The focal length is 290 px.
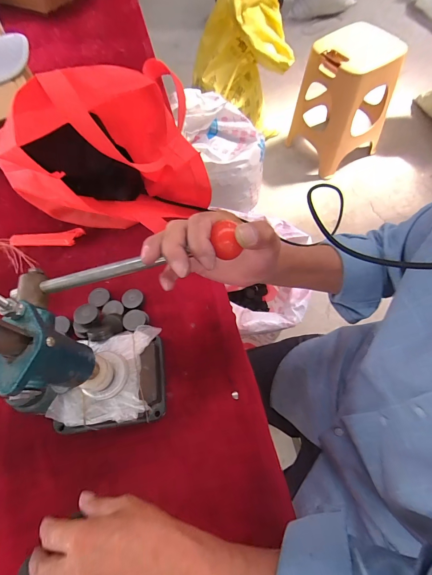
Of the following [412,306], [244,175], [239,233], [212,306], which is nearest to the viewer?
[239,233]

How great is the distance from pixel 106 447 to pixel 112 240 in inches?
12.74

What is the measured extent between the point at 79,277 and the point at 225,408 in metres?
0.243

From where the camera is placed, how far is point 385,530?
1.243 feet

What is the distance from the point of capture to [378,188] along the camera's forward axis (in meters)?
1.390

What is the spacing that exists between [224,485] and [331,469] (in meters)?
0.214

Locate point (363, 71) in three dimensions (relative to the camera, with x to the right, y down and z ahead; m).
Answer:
(0.564, -0.825, 1.103)

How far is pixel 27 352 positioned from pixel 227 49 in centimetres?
150.3

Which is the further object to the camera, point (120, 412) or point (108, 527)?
point (120, 412)

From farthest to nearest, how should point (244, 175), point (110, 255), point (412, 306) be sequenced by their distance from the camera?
point (244, 175) > point (110, 255) > point (412, 306)

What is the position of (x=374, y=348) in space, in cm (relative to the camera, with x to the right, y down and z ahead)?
(19.7, 7.6, 36.0)

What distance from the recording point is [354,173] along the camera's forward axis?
146.0 cm

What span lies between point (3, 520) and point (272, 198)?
4.493ft

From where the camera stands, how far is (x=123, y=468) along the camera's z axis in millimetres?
361

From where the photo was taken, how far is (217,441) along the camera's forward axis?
364 millimetres

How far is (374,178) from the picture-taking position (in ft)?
4.683

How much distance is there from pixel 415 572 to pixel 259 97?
1.626m

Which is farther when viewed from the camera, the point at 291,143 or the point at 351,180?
the point at 291,143

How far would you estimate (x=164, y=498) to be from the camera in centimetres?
34.4

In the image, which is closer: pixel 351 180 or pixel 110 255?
pixel 110 255

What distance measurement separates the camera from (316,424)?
47.8 centimetres

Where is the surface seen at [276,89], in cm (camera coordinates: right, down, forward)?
(38.7, -126.2, 183.5)

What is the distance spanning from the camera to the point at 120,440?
374 mm
